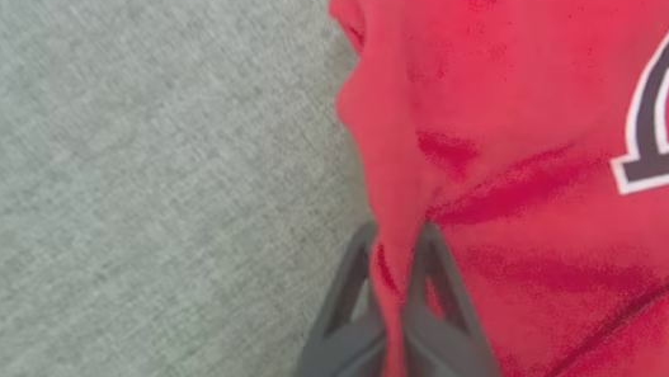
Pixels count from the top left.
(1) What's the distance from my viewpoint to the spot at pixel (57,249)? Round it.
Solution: The distance between the lens and the spot at pixel (57,249) is 14 cm.
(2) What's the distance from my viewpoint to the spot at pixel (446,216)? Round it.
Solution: The distance between the lens and the spot at pixel (446,216) is 12 cm.
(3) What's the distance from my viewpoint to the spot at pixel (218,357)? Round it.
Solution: The distance between the lens and the spot at pixel (218,357) is 13 cm.
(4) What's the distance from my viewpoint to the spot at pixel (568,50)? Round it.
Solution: The distance between the lens and the spot at pixel (568,50) is 11 cm.
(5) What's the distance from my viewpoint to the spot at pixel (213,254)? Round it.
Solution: The distance between the lens and the spot at pixel (213,254) is 14 cm.
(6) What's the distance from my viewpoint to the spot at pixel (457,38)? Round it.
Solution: The distance between the lens and the spot at pixel (457,38) is 11 cm.
